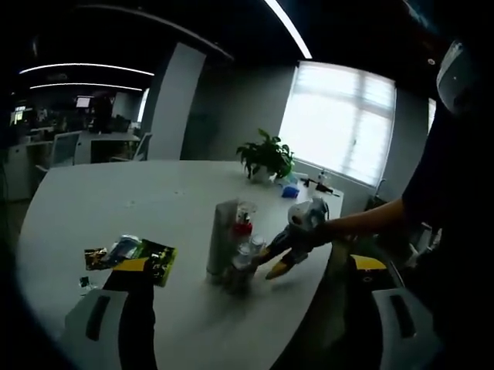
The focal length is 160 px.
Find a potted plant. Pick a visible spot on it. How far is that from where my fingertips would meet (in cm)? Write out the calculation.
Where the fingertips would meet: at (247, 247), depth ≈ 12.4 cm
Potted plant: at (266, 158), depth ≈ 105.6 cm
Ahead = object depth − fingertip depth = 105.6 − 12.4 = 93.2 cm
Right of the fingertips ≈ 11.0 cm
Down from the fingertips ≈ -22.0 cm
Straight-line distance = √(ahead² + right² + down²) = √(93.2² + 11.0² + (-22.0)²) = 96.4 cm
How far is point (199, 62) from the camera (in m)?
2.465
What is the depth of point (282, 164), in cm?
106.5
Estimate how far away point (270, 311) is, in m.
0.243
